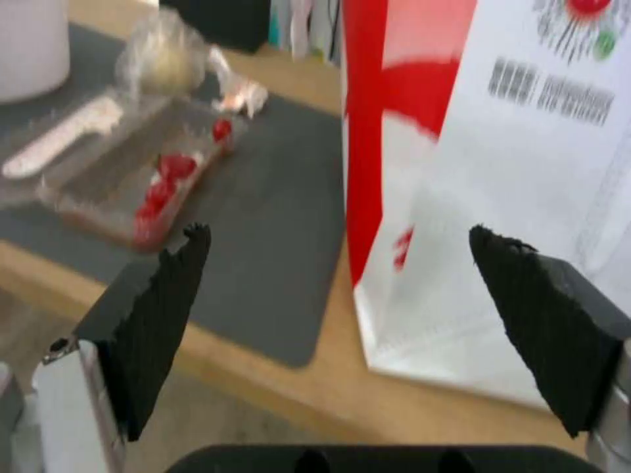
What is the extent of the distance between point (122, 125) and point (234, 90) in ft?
0.610

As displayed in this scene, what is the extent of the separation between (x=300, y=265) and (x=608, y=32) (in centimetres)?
23.6

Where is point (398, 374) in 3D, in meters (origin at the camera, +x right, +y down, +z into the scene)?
(0.062, 0.078, 0.241)

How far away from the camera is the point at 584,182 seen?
0.169 meters

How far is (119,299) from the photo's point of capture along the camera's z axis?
83 mm

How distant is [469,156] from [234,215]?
8.93 inches

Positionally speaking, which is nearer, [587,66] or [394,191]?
[587,66]

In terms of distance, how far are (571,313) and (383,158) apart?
13.6cm

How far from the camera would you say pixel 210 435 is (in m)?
0.905

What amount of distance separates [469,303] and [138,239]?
252 mm

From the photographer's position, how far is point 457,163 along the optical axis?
0.177m

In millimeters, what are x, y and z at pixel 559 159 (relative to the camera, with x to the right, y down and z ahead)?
(127, -30, 167)

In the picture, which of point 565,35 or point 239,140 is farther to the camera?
point 239,140

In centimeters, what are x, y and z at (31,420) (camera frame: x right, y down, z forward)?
(-5.8, 2.8, 6.4)

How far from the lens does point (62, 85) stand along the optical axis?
41.9 cm

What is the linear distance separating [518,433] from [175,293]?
26.8 cm

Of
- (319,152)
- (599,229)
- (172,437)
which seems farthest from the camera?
(172,437)

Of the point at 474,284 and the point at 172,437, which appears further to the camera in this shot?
the point at 172,437

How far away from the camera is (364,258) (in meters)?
0.238

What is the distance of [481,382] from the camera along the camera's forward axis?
0.233m

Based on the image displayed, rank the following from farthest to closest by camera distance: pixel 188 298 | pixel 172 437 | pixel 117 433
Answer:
1. pixel 172 437
2. pixel 188 298
3. pixel 117 433

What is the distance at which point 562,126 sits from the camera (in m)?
0.160

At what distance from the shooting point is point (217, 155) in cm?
35.7
